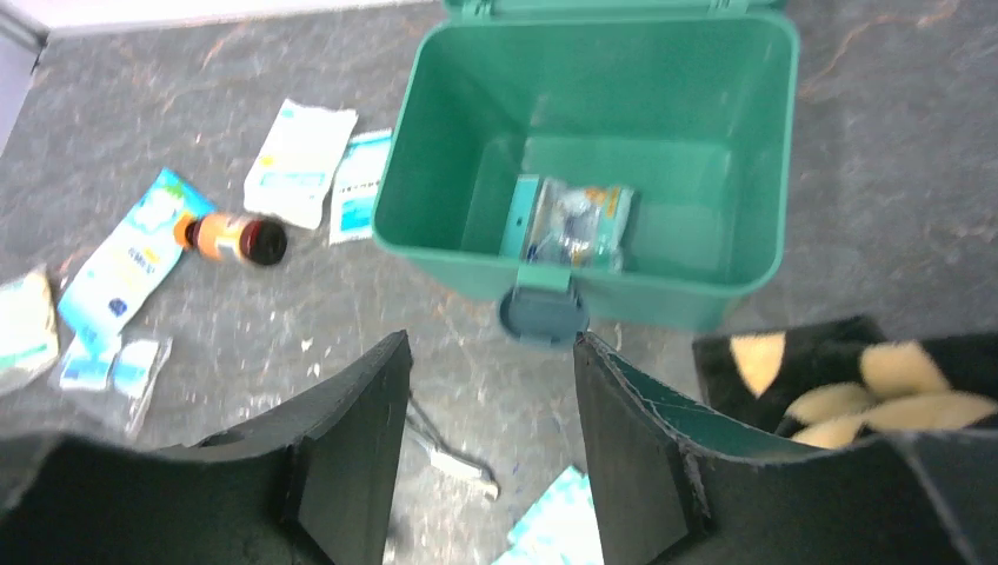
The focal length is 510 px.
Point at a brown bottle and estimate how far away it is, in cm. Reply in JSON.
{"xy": [244, 238], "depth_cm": 42.2}
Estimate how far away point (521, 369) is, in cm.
37.3
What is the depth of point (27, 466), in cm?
3.3
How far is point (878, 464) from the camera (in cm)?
3.6
